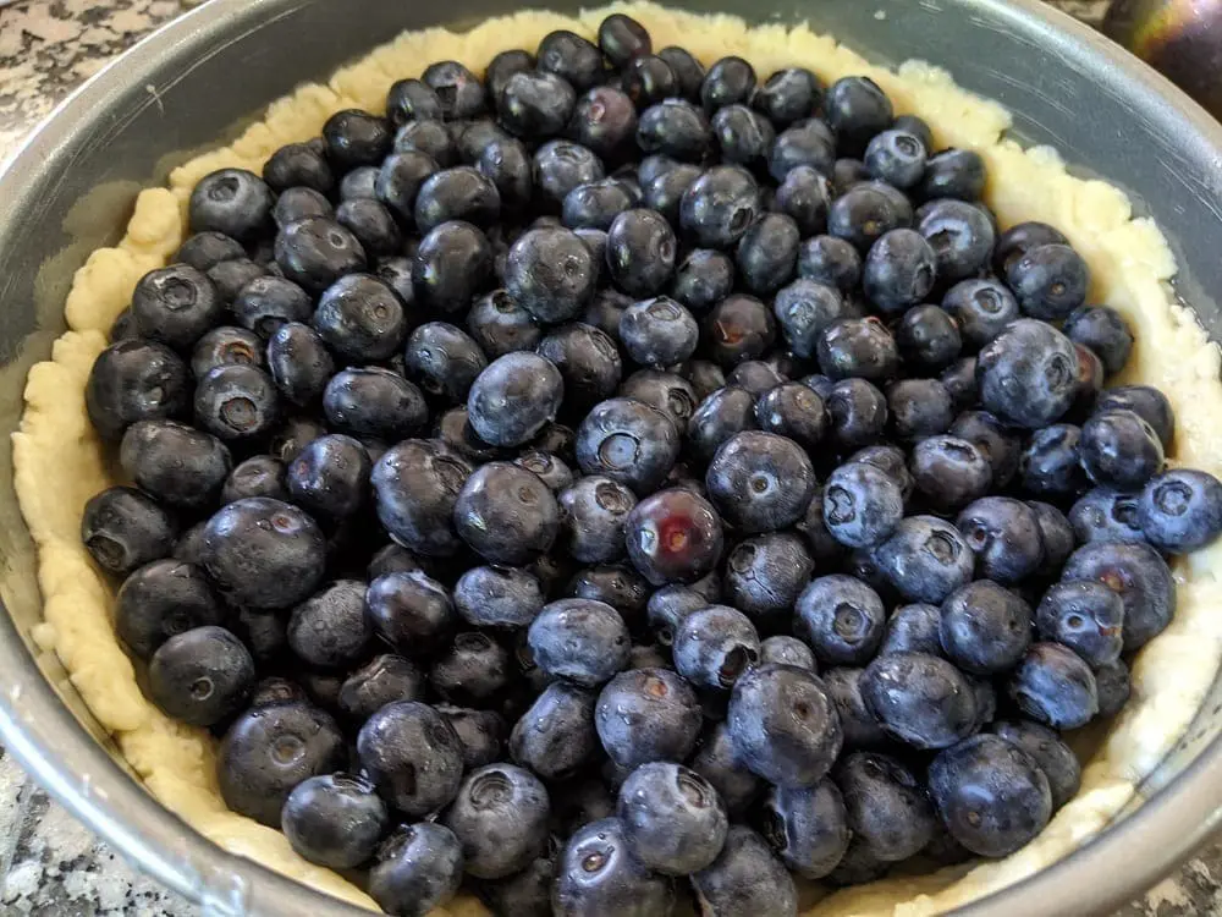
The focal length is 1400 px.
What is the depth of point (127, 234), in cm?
22.4
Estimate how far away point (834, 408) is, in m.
0.21
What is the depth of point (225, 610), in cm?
19.0
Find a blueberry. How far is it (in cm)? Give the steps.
Pixel: (275, 757)
Edge pixels: (223, 796), (329, 717)
Span in the image = sqrt((329 - 223)^2 + (796 - 717)^2) = 132 px
True span: about 1.6 cm
Depth = focal length * true span / span in the image = 1400 * 1.6 / 132 = 17.0 cm
